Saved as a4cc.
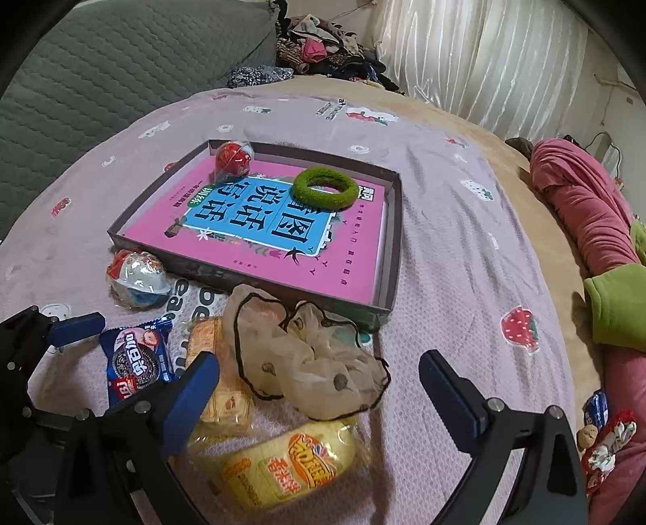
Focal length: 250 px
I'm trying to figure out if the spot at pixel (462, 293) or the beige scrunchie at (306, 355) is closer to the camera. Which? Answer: beige scrunchie at (306, 355)
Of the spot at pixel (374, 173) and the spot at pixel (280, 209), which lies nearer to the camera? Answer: spot at pixel (280, 209)
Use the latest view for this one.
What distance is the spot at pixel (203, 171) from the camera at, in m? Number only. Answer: 0.316
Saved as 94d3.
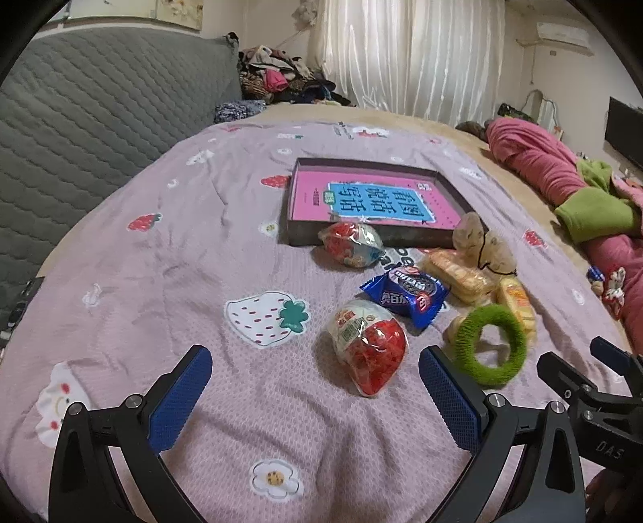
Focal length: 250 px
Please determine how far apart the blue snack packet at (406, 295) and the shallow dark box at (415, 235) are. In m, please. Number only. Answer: 0.126
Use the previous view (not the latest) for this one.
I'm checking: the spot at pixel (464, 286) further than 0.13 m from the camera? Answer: yes
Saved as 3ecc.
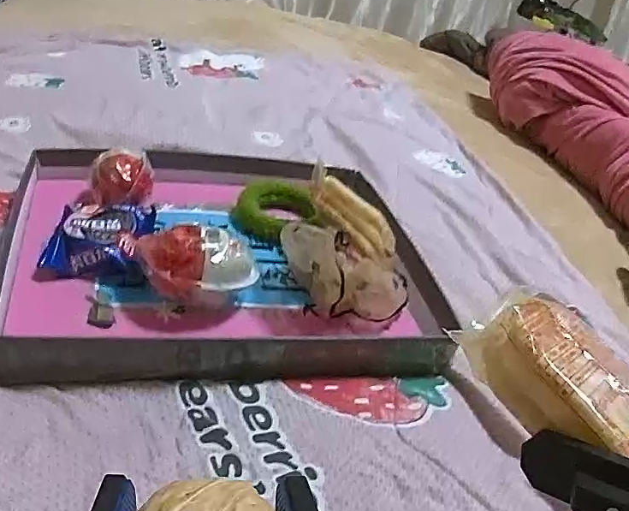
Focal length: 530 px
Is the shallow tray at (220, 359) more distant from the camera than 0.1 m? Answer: yes
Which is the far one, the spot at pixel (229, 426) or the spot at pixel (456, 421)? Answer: spot at pixel (456, 421)
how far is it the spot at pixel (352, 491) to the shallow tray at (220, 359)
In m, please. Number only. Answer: 0.106
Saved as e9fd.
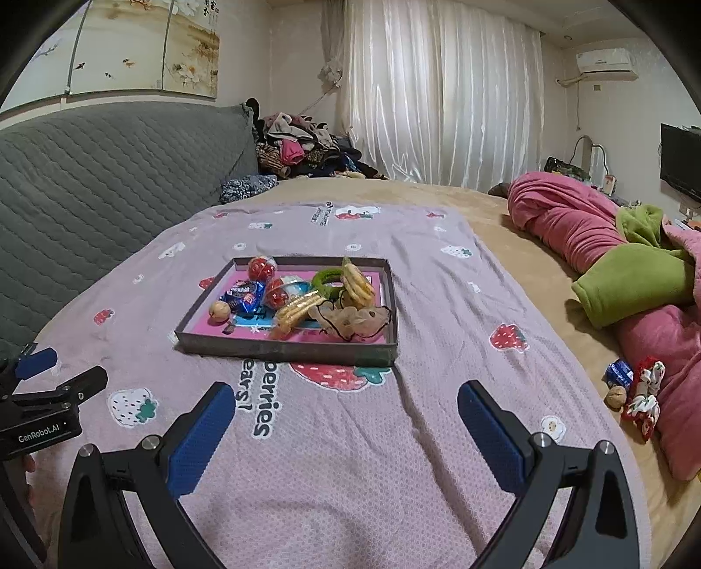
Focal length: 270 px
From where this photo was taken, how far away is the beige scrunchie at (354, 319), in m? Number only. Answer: 0.333
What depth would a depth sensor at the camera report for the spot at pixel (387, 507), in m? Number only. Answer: 0.170
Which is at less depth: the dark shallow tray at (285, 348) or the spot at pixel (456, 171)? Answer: dark shallow tray at (285, 348)
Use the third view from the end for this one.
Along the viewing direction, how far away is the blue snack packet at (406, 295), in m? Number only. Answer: 0.221
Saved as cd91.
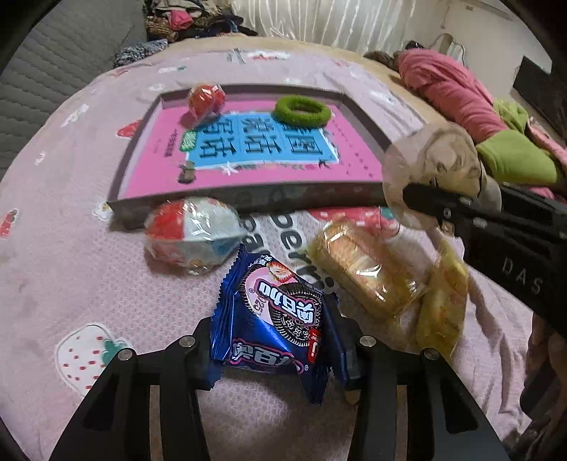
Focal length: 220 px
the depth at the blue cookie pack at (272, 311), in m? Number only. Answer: 0.091
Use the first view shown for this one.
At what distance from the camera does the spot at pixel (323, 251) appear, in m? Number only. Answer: 0.245
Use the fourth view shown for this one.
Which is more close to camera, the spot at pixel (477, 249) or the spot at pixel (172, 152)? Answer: spot at pixel (477, 249)
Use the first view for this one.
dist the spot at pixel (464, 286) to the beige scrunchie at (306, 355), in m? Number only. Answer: 0.207
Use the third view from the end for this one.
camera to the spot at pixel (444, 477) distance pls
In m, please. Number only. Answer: 0.278
